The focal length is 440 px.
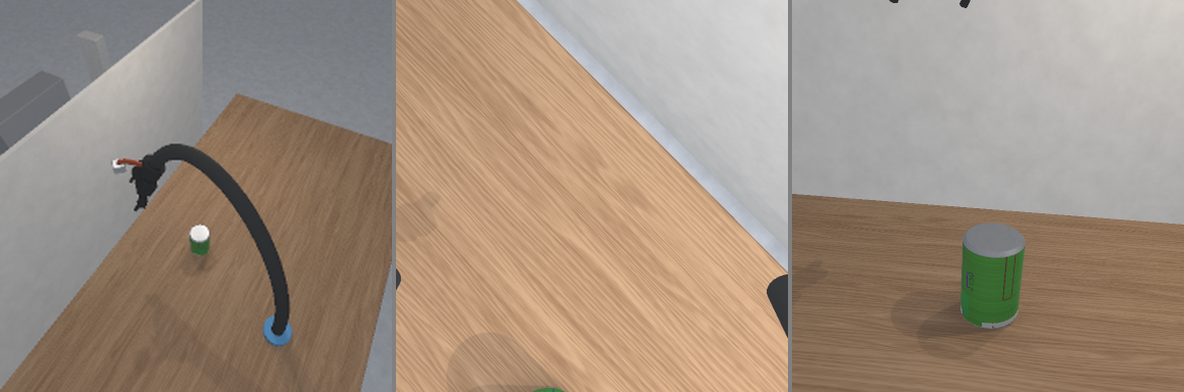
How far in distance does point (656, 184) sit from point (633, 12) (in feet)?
1.60

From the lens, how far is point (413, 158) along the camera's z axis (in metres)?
0.47

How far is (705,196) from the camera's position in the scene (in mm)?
468

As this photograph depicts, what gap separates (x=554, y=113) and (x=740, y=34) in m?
0.32

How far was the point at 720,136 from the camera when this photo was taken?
0.95 m

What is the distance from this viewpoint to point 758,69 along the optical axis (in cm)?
64.8

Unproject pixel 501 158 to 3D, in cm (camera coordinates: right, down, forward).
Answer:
(-9.8, -4.0, 47.1)

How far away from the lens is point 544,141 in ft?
1.55

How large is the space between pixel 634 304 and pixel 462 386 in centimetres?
20.0

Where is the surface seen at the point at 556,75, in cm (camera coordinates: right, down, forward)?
(-3.9, -13.2, 47.8)

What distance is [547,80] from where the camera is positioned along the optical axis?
0.48 metres

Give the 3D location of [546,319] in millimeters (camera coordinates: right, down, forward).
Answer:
(-48, 130, 459)

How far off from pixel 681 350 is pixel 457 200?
0.936 ft

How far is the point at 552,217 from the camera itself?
466 millimetres

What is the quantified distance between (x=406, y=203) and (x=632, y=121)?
10.23 inches

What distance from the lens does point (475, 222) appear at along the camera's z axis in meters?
0.47

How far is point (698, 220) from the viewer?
1.528ft

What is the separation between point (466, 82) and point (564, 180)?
15.5 centimetres
